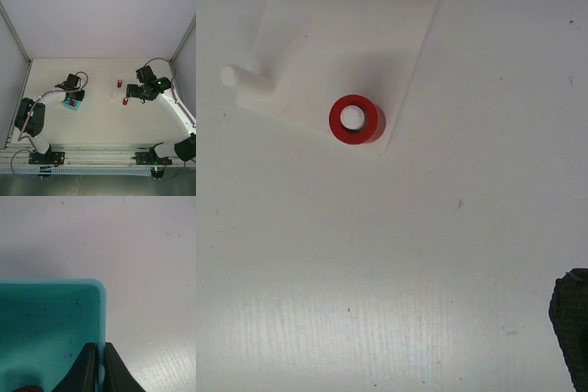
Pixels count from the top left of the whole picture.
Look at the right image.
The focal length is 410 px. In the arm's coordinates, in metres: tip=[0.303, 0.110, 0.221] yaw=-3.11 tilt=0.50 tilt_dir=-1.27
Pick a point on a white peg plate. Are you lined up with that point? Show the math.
White peg plate: at (344, 23)
Where the gripper would land: (400, 200)
Error right in the image ≈ -0.039 m
Error up in the image ≈ 0.131 m
Image right, in the arm's axes = (cos(yaw), sin(yaw)) = (cos(-3.11), sin(-3.11)) = (-1.000, -0.032)
Image up, in the arm's axes = (-sin(yaw), cos(yaw)) = (0.032, -1.000)
Move = error right × image right + error up × image up = -0.039 × (-1.000, -0.032) + 0.131 × (0.032, -1.000) = (0.043, -0.130) m
New position = tip + move = (0.303, 0.110) + (0.043, -0.130) = (0.346, -0.020) m
Distance to move = √(0.043² + (-0.130)²) = 0.137 m
Lined up (within 0.02 m)? 0.137 ≥ 0.02, so no
